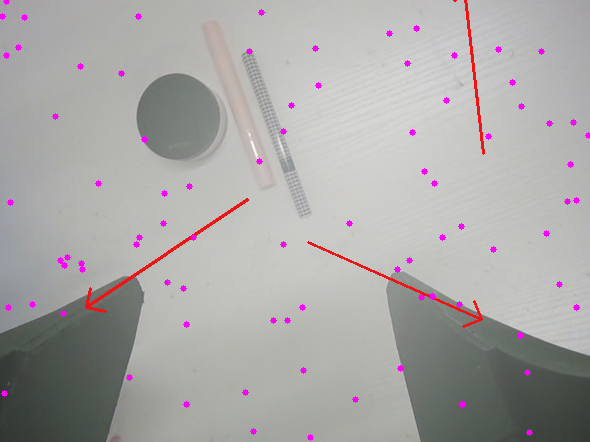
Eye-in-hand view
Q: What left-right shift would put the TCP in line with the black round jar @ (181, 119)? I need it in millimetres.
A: left: 64
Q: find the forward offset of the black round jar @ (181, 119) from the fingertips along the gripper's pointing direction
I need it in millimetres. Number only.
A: 179
